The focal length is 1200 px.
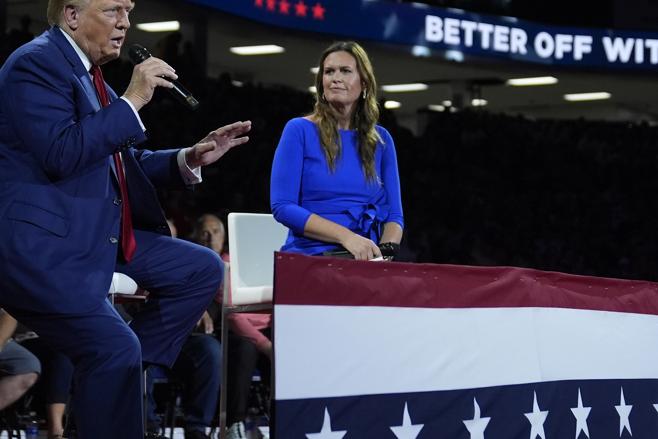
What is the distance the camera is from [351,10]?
18807 mm

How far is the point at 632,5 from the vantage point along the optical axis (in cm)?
2175

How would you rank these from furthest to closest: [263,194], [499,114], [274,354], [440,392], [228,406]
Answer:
[499,114], [263,194], [228,406], [440,392], [274,354]

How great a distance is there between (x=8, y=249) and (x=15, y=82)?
0.37m

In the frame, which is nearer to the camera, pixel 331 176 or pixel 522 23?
pixel 331 176

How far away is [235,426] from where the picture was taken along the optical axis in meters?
6.29

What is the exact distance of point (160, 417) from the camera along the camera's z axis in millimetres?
7552

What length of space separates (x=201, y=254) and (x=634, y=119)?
23.4 meters

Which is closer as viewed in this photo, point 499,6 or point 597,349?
point 597,349

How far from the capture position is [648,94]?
24065 mm

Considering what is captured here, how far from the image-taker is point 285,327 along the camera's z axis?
212 cm

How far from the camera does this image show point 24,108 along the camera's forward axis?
8.53 ft

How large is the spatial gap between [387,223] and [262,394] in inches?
169

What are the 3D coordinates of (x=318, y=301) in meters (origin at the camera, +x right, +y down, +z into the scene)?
(-0.02, 0.15, 2.21)

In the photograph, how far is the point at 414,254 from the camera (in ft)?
46.5

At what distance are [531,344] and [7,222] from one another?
4.05 ft

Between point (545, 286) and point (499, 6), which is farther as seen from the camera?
point (499, 6)

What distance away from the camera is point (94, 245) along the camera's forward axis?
2672mm

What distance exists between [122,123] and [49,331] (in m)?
0.49

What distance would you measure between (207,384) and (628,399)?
3.40 metres

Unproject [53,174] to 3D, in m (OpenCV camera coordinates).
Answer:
(-0.60, -0.10, 2.60)

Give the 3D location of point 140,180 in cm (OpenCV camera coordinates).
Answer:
(-46, -10, 292)

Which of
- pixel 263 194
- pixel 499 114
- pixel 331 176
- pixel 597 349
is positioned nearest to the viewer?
pixel 597 349
